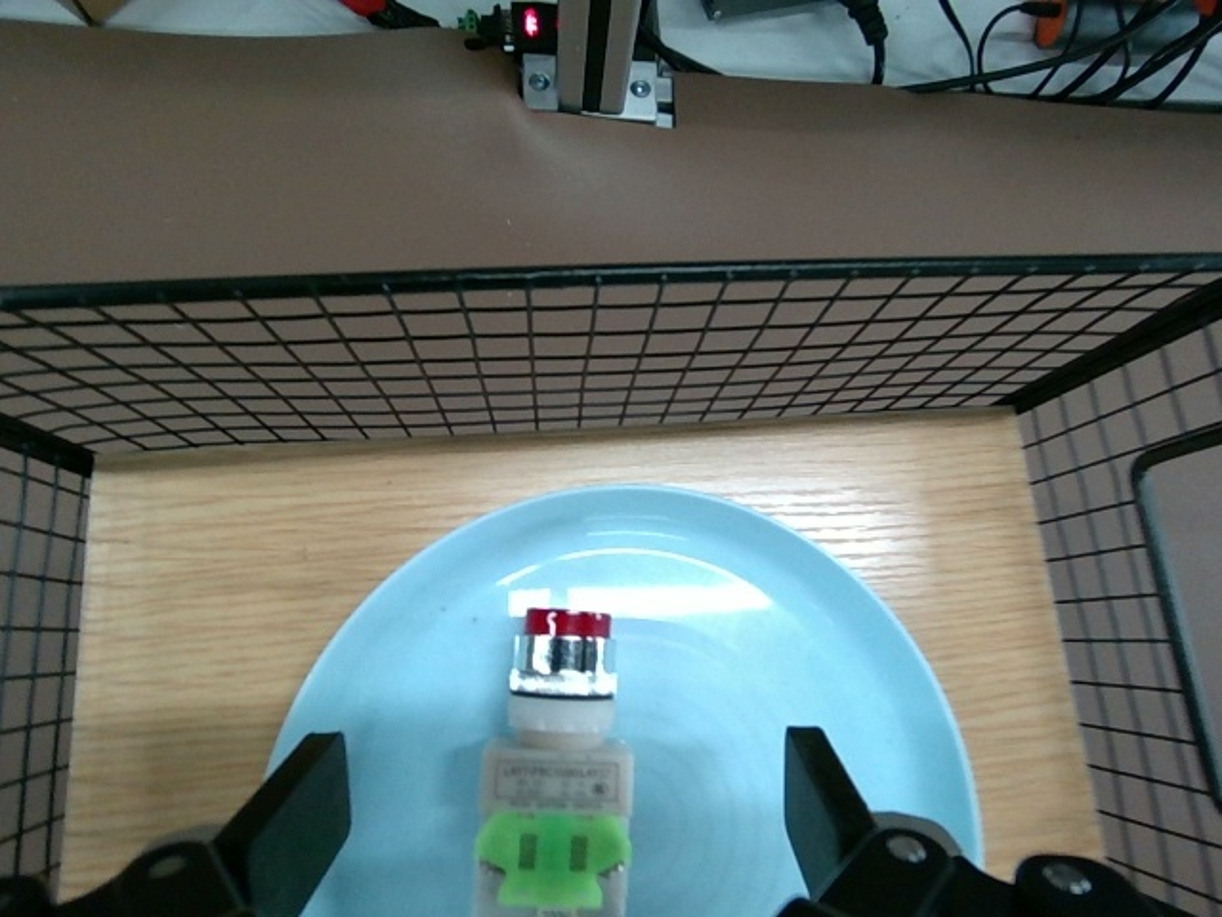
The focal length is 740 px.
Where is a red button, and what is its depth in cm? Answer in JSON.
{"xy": [558, 738], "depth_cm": 18.7}
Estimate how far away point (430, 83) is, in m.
0.418
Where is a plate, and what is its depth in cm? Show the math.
Position in the image: (821, 631)
Endpoints: (296, 701), (946, 701)
Span in the image = 946 - 296 = 650 px
Real span ≈ 17.5 cm
Depth = focal length · real span / span in the image = 740 · 17.5 / 650 = 19.9 cm
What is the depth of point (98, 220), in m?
0.382
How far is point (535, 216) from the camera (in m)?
0.406
